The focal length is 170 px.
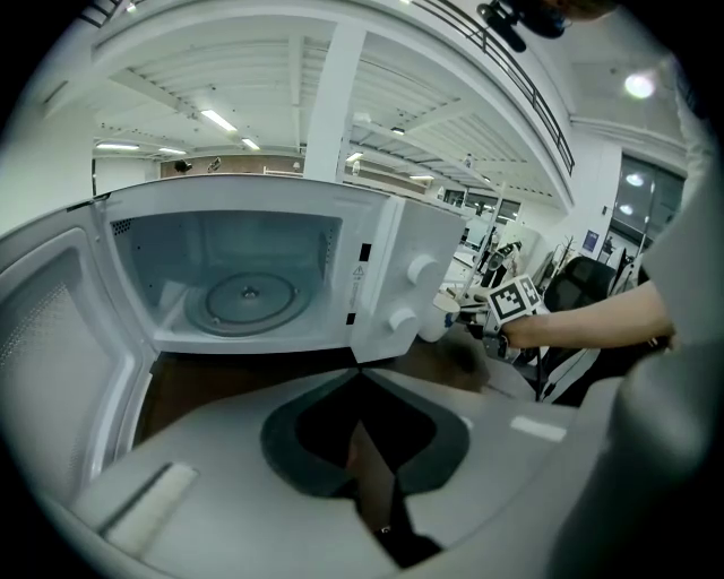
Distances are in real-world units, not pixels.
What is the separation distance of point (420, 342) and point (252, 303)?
33.6 centimetres

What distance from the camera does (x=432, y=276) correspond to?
19.6 centimetres

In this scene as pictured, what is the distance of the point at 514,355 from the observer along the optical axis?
27.7 centimetres

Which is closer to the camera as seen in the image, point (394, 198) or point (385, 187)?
point (394, 198)

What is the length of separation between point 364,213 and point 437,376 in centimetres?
28.6

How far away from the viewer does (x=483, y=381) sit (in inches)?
10.51

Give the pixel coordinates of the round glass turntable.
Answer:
(249, 300)

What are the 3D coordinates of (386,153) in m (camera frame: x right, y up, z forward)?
(0.276, 1.424, 1.491)

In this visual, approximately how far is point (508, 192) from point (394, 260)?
5.882m

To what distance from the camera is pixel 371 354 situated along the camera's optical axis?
0.253 meters

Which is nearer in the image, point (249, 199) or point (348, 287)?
point (249, 199)

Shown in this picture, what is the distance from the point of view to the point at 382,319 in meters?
0.217

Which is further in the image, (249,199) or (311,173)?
(311,173)

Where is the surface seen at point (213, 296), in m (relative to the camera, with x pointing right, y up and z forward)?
(-0.267, -0.013, 0.256)

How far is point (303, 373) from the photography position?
0.725 feet

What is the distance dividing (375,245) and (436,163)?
187.9cm

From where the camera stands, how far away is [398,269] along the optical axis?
0.603 feet

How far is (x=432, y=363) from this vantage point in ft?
0.964
